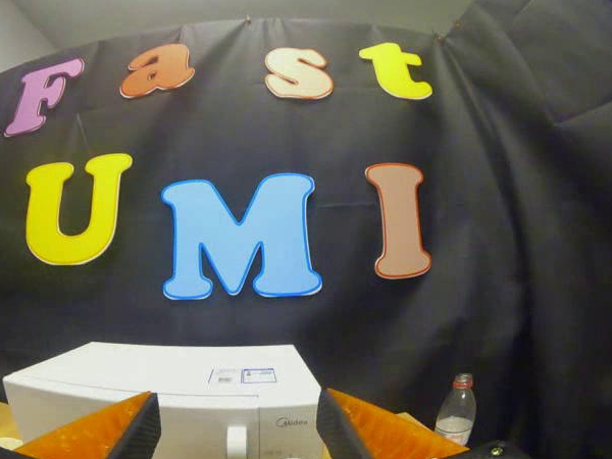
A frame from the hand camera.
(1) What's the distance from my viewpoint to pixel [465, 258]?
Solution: Close to 722 millimetres.
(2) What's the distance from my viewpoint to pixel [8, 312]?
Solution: Close to 557 millimetres.
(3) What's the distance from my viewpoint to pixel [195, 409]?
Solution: Close to 264 millimetres.
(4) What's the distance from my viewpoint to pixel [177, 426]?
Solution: Close to 256 millimetres.
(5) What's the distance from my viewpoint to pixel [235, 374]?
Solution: Close to 361 millimetres.
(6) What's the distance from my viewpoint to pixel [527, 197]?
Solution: Close to 696 millimetres.
